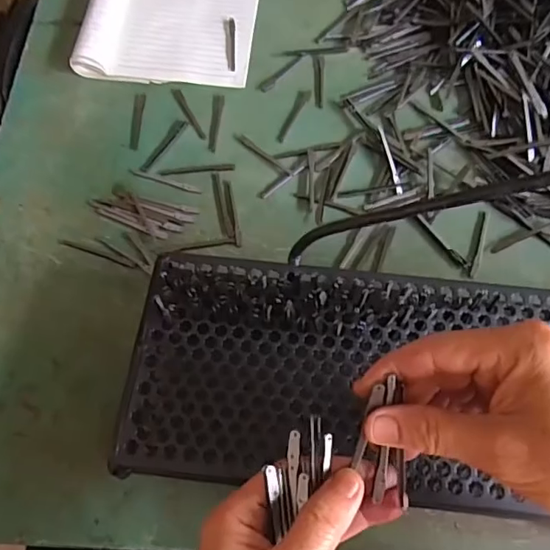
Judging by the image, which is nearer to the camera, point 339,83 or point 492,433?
point 492,433

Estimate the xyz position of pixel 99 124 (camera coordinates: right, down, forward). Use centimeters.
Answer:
(-16.8, -14.3, 50.7)

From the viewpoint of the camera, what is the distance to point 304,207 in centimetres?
46.3

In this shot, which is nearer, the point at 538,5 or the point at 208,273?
the point at 208,273

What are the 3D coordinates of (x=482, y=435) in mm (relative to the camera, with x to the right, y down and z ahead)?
(87, 67, 222)

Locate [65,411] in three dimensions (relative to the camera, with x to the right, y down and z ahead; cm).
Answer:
(-15.5, 10.1, 39.4)

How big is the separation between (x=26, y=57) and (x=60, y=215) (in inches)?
7.64

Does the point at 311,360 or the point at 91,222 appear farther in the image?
the point at 91,222

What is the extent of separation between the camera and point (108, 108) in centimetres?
51.6

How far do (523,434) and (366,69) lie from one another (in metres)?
0.416

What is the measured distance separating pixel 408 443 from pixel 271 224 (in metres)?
0.257

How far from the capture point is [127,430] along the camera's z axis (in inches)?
12.47

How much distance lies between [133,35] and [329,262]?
31.7 centimetres

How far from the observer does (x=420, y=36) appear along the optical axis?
54.4cm

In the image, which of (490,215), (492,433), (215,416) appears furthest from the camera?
(490,215)

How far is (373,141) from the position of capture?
49.1cm

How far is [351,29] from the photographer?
548 millimetres

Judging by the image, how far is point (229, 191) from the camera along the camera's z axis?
470 mm

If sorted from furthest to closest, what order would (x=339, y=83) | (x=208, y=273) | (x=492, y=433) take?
(x=339, y=83) > (x=208, y=273) > (x=492, y=433)

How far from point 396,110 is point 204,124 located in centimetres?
18.3

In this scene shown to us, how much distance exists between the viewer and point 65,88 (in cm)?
52.2

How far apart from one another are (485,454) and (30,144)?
18.32 inches

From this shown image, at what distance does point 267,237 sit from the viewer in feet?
1.484
